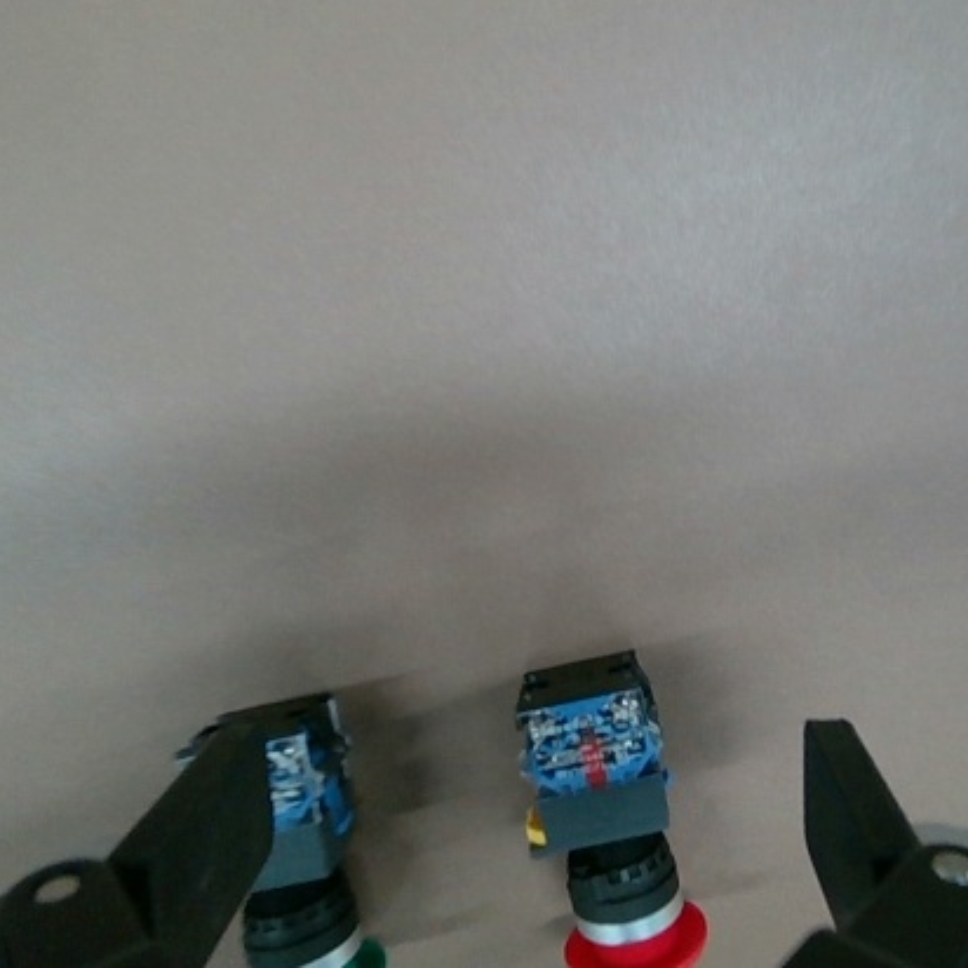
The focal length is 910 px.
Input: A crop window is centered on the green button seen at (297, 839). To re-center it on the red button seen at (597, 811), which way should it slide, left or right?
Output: right
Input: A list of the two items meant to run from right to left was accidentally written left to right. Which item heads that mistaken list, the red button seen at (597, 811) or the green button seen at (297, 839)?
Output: the green button
